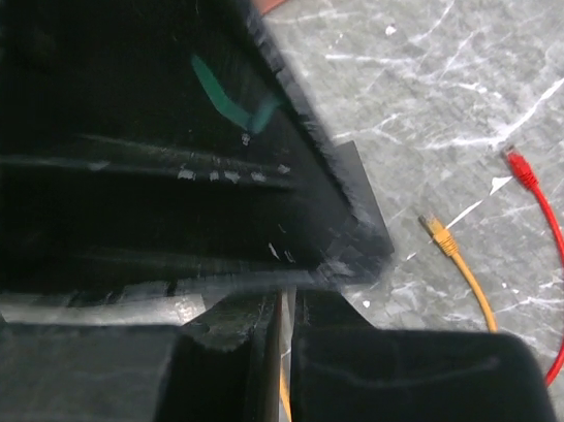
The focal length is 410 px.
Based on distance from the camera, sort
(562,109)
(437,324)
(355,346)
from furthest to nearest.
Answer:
(562,109) → (437,324) → (355,346)

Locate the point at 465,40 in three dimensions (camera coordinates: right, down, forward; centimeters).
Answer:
(17.6, -16.4, 37.6)

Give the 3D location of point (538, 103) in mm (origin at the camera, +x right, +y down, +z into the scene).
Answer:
(241, -101, 363)

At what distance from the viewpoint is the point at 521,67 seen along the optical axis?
36.9cm

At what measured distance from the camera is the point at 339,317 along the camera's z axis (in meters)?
0.083

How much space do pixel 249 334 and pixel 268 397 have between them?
1.5cm

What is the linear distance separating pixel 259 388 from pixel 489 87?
38.9 centimetres

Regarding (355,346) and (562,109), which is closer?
(355,346)

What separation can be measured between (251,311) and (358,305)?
273 millimetres

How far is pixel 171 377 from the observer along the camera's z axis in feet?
0.120

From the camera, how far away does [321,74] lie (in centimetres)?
37.7

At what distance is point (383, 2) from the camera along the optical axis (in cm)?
38.5

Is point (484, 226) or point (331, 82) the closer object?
point (484, 226)

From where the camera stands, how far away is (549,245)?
343mm

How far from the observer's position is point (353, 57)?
37.8 centimetres

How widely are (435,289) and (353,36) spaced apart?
24.6cm

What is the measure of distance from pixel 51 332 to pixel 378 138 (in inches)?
13.96

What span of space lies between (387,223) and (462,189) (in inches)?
2.95

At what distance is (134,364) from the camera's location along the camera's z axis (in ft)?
0.109

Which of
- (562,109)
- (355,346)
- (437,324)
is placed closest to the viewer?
(355,346)

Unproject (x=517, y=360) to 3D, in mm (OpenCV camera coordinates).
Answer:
(19, 12, 31)

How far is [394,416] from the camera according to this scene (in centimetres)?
3.0

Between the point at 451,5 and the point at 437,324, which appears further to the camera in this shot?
the point at 451,5
